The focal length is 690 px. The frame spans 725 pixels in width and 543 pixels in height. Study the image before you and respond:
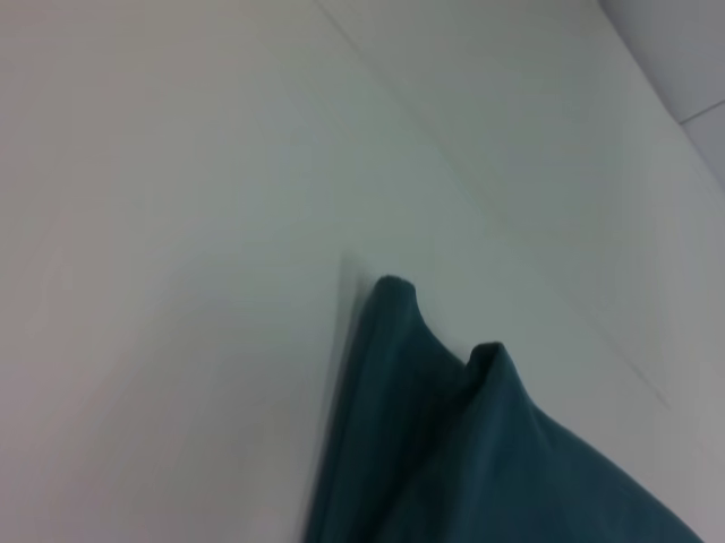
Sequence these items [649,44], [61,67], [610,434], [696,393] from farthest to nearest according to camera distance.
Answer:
1. [649,44]
2. [696,393]
3. [610,434]
4. [61,67]

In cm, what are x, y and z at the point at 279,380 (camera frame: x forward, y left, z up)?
(20.3, 2.2, -3.1)

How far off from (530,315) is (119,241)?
0.752 feet

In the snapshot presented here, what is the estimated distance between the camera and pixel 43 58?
7.28 inches

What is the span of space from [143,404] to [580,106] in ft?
1.700

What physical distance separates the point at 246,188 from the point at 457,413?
114 millimetres

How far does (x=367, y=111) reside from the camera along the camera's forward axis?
30.9 centimetres

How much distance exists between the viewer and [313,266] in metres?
0.236

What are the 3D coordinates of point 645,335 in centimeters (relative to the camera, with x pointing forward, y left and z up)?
(47.7, -19.8, -4.1)

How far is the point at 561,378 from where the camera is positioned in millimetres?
348

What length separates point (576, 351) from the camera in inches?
14.80

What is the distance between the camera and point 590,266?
451mm

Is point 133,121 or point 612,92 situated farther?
point 612,92

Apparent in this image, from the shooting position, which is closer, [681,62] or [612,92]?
[612,92]

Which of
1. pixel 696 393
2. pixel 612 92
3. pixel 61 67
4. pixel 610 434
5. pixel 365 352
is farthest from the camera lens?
pixel 612 92

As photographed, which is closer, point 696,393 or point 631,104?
point 696,393

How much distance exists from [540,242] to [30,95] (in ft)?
0.969

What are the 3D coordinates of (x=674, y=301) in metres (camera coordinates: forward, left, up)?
(0.570, -0.261, -0.021)

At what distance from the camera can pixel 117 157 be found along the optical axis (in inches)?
7.49

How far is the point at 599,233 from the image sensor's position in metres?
0.492

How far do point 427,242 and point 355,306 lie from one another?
0.229ft

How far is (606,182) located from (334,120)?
34.6cm

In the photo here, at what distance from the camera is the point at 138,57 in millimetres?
212
